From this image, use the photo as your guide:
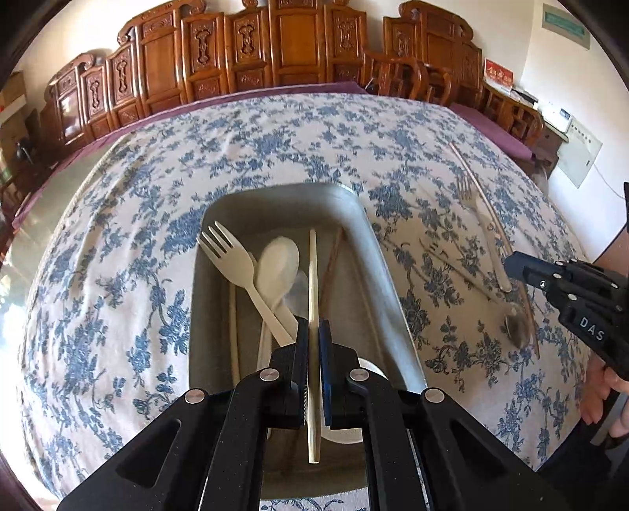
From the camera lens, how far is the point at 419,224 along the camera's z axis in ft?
0.806

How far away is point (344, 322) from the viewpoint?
18.2 cm

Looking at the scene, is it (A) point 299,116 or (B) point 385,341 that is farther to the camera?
(A) point 299,116

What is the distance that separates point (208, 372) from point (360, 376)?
9.8 centimetres

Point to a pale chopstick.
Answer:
[313,275]

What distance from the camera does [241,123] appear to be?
39.6cm

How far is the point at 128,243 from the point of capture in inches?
8.85

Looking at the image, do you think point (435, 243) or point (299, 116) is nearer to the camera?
point (435, 243)

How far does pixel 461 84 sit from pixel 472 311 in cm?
157.3

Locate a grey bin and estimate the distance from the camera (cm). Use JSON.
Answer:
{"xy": [370, 236], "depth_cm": 16.6}

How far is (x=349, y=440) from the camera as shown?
11.6 cm

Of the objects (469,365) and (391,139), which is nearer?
(469,365)

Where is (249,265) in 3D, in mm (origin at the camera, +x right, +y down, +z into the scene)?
(-46, -1, 168)

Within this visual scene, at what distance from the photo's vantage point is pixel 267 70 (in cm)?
87.2

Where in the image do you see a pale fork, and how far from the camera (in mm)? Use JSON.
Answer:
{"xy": [232, 260], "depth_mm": 165}

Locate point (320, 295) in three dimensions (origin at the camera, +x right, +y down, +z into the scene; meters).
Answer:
(0.005, 0.022, 0.193)

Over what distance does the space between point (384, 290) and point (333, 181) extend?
0.178 metres

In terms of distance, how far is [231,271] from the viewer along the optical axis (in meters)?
0.166

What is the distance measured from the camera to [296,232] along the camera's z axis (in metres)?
0.227

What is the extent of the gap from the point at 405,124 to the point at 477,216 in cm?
28.4
